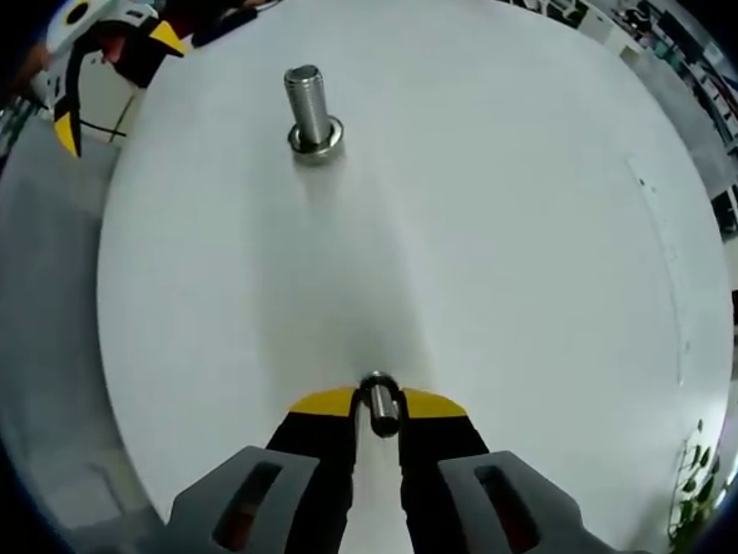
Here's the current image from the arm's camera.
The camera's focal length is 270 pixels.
Along the camera's depth axis, how much farther is the point at (297,177) than the point at (365,490)? I need it in inches. -> 1.6
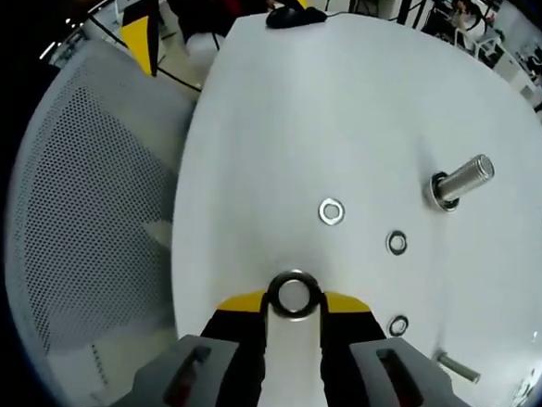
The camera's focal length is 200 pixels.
Along the camera's depth axis, how much farther is the point at (349,72) than the point at (389,225)? I need it in inches. -> 2.0
